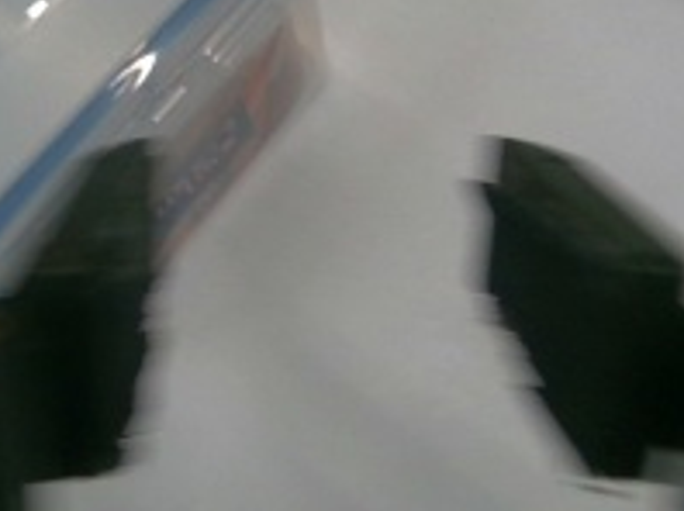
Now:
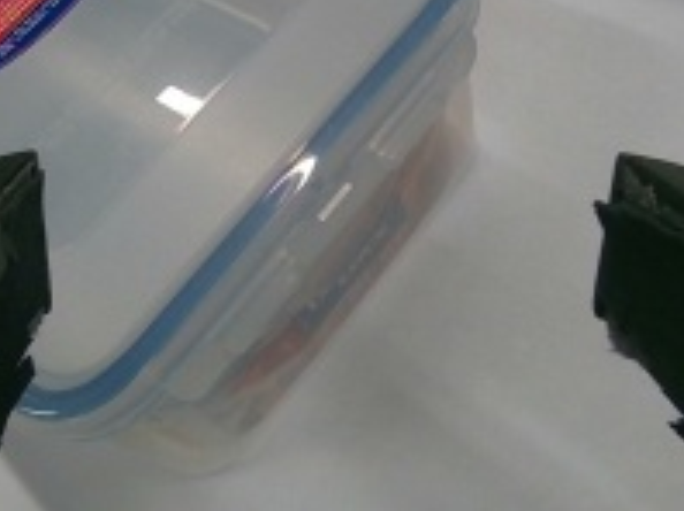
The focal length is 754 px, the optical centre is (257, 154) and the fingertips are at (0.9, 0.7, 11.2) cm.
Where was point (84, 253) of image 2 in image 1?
out of view
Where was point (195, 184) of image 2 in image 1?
[32, 84]
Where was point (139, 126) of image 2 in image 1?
out of view
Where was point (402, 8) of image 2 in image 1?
out of view
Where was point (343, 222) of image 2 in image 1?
[179, 125]
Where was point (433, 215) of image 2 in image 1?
[284, 131]
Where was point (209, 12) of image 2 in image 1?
out of view
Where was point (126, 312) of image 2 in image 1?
out of view
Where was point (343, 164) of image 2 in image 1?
[178, 68]
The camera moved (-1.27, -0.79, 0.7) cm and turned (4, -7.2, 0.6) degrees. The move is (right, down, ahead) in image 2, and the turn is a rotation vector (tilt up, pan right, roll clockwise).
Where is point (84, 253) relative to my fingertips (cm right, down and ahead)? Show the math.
Match in image 1: out of view, so can't triangulate
Depth ≈ 13.6 cm
Right of the camera = (x - centre x) · depth / focal length = (84 - 257) · 13.6 / 754 = -3.1 cm
Down from the camera = (y - centre y) · depth / focal length = (253 - 154) · 13.6 / 754 = 1.8 cm
From the fingertips = (right, down, depth) - fingertips = (-3.1, 1.8, 13.6) - (0.9, 0.7, 11.2) = (-4.0, 1.1, 2.4) cm
Would the fingertips close on that exact spot? no
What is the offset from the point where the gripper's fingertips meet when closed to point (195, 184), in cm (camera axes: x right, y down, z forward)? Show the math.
Match in image 1: (32, 84)
Lens distortion: small
Without the rotation = (32, 84) rotated by (-4, 7.2, -0.6) degrees = (132, 140)
Parallax in x = 132 - 195 = -63 px
Pixels from centre = 132 - 257 = -125 px
Depth = (focal length · move right - pixels from centre · move ahead) / parallax = (754 · (-1.27) - (-125) · 0.7) / (-63) = (-957.58 - (-87.5)) / (-63) = -870.08 / (-63) = 13.8 cm
Right of the camera = (x - centre x) · depth / focal length = (195 - 257) · 13.8 / 754 = -1.1 cm
Down from the camera = (y - centre y) · depth / focal length = (184 - 154) · 13.8 / 754 = 0.5 cm
From the fingertips = (right, down, depth) - fingertips = (-1.1, 0.5, 13.8) - (0.9, 0.7, 11.2) = (-2.0, -0.2, 2.6) cm
Would the fingertips close on that exact spot? no
